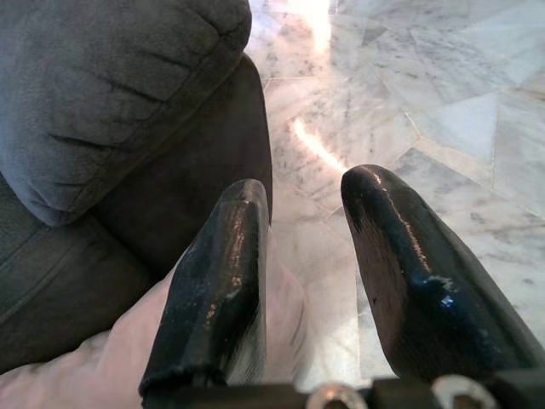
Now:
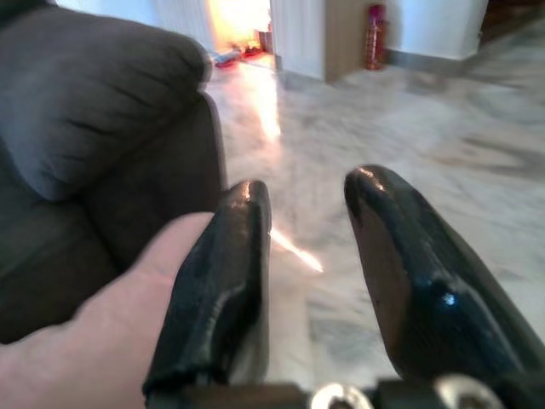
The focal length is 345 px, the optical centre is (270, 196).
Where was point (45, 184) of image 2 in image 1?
[42, 213]
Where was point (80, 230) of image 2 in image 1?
[96, 251]
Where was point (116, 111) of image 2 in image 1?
[116, 117]
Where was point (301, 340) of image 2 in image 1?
[350, 322]
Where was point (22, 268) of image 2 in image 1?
[35, 300]
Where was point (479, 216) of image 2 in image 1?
out of view
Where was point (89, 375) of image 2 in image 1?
out of view
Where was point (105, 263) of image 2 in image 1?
[131, 276]
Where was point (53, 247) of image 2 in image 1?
[66, 274]
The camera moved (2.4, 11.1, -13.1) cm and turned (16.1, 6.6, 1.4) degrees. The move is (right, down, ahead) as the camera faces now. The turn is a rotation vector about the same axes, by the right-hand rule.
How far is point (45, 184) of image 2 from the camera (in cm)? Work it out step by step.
Same point in image 1: (42, 213)
Lens distortion: small
With the camera's turn undone = (42, 213) rotated by (-16.1, -6.6, -1.4) degrees = (-35, 328)
Disparity in y = 328 - 184 = 144 px
Pixels from centre = 328 - 196 = 132 px
Depth = (focal length * move down - pixels from centre * move ahead) / disparity = (345 * 11.1 - 132 * (-13.1)) / 144 = (3829.5 - (-1729.2)) / 144 = 5558.7 / 144 = 38.6 cm
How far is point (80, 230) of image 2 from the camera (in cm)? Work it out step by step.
Same point in image 1: (96, 251)
Lens distortion: small
With the camera's turn undone = (96, 251) rotated by (-16.1, -6.6, -1.4) degrees = (25, 372)
Disparity in y = 372 - 230 = 142 px
Pixels from centre = 372 - 196 = 176 px
Depth = (focal length * move down - pixels from centre * move ahead) / disparity = (345 * 11.1 - 176 * (-13.1)) / 142 = (3829.5 - (-2305.6)) / 142 = 6135.1 / 142 = 43.2 cm
